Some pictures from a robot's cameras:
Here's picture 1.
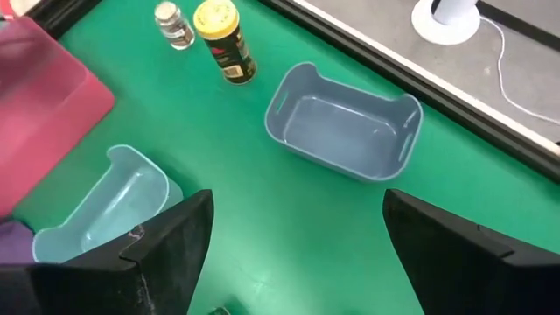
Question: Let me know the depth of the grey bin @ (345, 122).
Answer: 14.2 inches

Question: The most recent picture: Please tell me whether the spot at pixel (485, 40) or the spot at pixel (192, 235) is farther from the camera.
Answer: The spot at pixel (485, 40)

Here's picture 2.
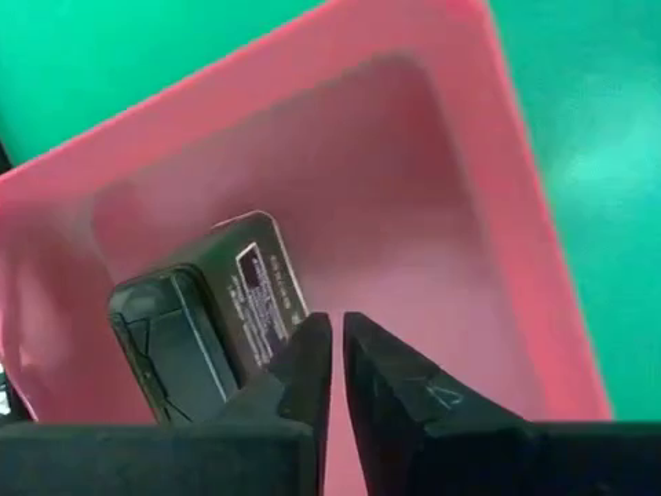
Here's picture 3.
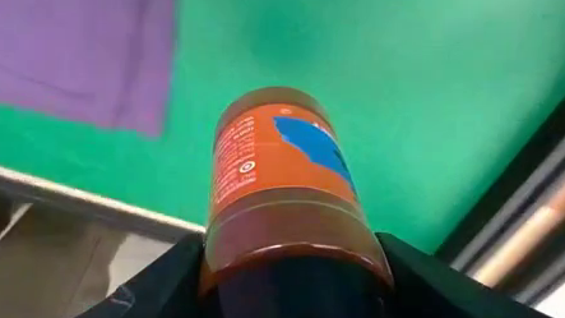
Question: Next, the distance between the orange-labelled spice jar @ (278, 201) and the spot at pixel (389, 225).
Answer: 7.9 inches

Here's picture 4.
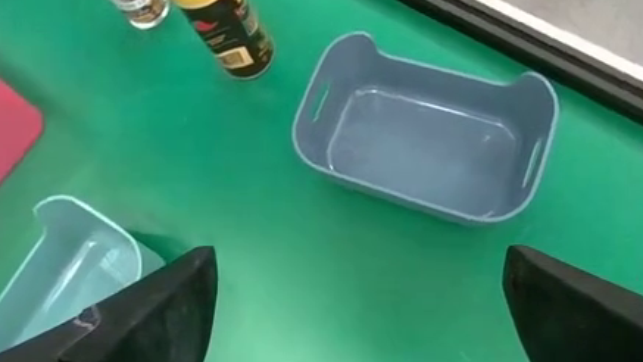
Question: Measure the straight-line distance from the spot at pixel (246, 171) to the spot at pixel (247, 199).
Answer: 0.9 inches

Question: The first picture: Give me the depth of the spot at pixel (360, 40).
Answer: 15.0 inches

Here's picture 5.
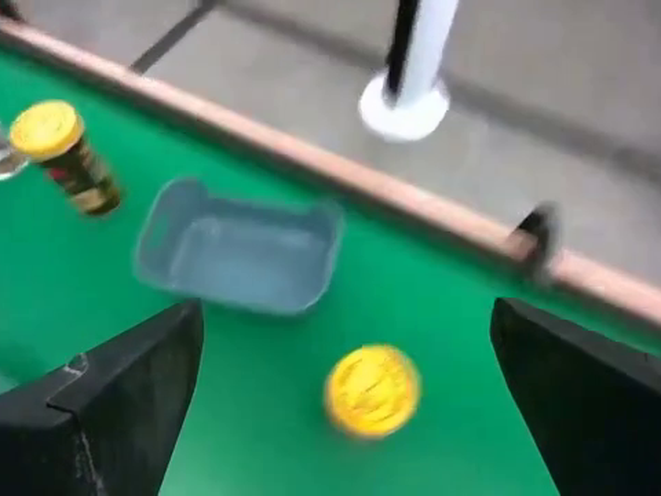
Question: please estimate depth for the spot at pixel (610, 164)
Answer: 60.3 inches

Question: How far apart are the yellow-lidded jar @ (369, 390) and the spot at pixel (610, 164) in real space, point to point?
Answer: 63.4 inches

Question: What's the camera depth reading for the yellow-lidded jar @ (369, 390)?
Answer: 10.5 inches

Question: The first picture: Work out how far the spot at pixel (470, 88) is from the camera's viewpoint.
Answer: 48.4 inches

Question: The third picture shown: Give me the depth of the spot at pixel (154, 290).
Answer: 2.8 inches

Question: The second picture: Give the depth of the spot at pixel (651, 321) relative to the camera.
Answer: 7.5 inches

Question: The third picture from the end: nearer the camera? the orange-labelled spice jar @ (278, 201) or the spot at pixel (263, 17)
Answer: The orange-labelled spice jar @ (278, 201)

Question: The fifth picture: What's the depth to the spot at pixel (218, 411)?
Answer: 14.0 inches

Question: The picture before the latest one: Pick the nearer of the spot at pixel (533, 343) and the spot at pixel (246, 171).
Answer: The spot at pixel (533, 343)

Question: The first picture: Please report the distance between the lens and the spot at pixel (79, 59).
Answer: 18.3 inches

